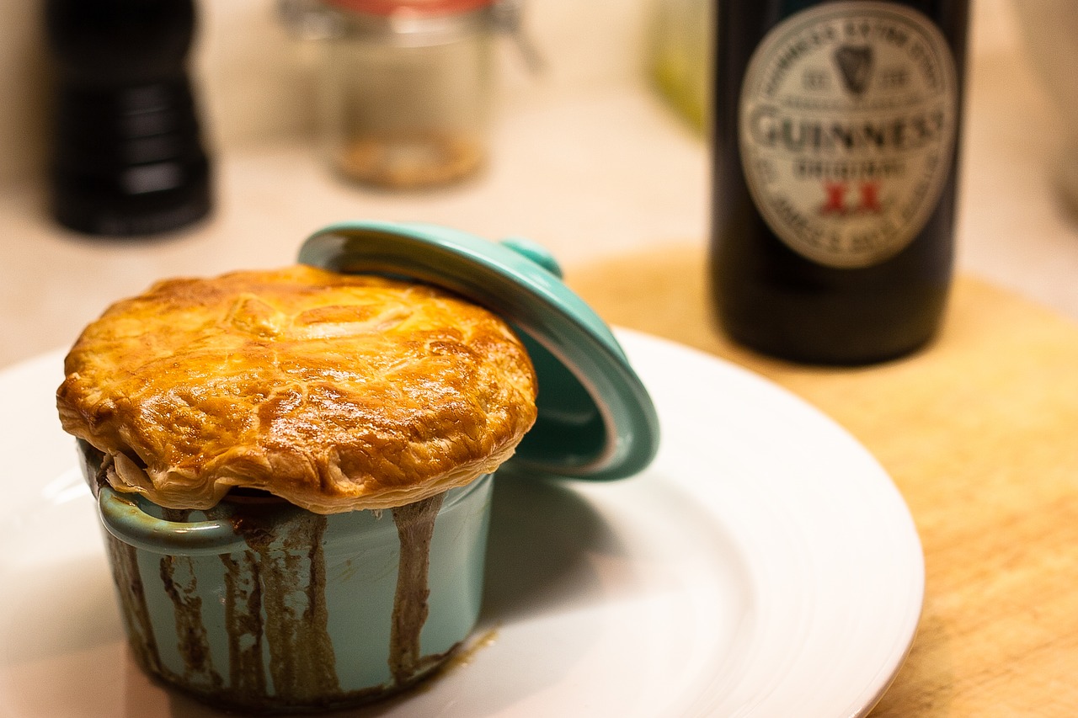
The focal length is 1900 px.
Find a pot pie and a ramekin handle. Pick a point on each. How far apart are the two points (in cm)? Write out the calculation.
Pot pie: pixel (296, 391), depth ≈ 46.3 cm
Ramekin handle: pixel (164, 529), depth ≈ 44.5 cm
Difference across the image ≈ 4.3 cm
Depth difference = 46.3 - 44.5 = 1.8 cm
Distance = √(difference across the image² + depth difference²) = √(4.3² + 1.8²) = 4.7 cm
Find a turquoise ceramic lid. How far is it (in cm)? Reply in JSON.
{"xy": [542, 318], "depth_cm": 50.6}
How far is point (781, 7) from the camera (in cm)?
63.5
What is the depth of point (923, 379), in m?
0.682
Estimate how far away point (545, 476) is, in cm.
57.6
